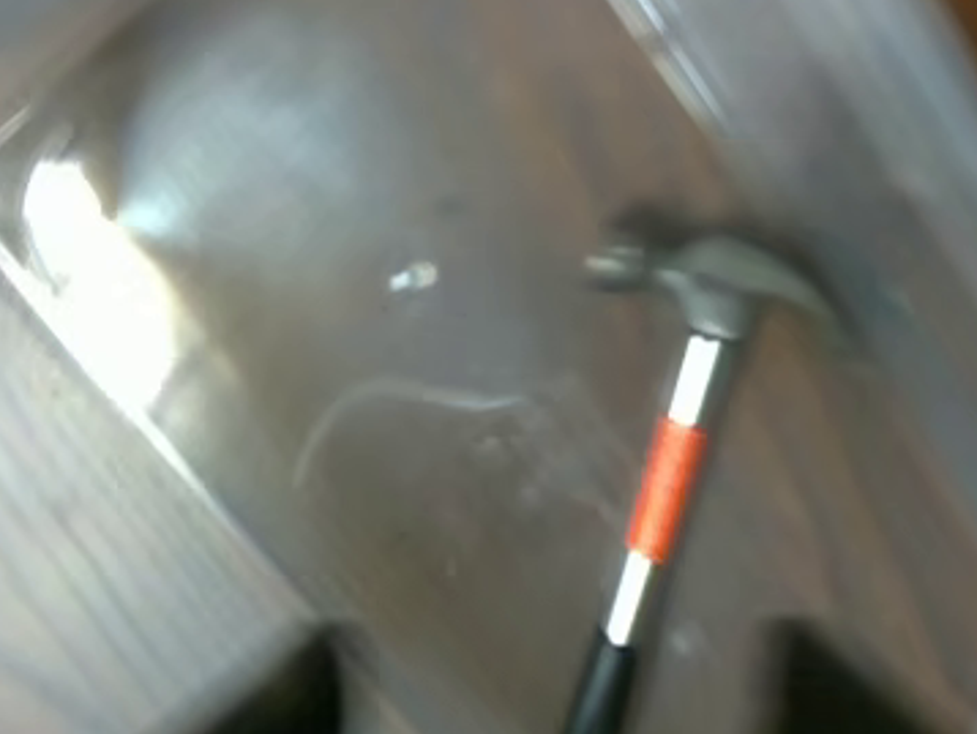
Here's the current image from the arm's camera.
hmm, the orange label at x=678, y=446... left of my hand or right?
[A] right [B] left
[A]
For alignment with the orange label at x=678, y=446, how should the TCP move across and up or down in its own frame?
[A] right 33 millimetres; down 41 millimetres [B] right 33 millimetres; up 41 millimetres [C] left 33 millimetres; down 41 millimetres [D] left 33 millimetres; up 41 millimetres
[A]
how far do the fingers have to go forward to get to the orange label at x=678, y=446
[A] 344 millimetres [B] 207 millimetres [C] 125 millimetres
[C]
